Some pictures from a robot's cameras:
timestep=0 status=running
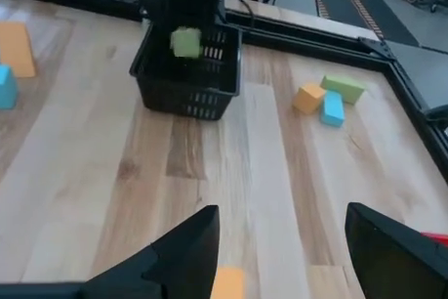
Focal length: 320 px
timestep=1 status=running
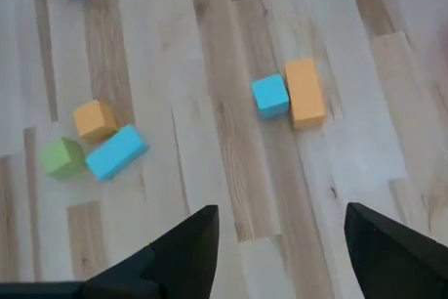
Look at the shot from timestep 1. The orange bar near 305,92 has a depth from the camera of 29.9cm.
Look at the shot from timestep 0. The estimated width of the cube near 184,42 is 3.8cm.
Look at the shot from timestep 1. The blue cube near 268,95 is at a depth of 30.2cm.
